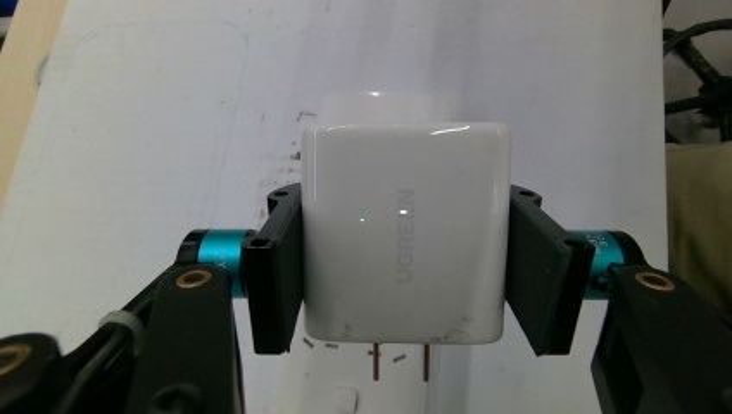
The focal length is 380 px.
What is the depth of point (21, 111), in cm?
34.0
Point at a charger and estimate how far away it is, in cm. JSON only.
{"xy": [408, 183], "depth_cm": 9.2}
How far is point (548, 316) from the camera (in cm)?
7.8
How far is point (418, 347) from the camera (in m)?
0.21
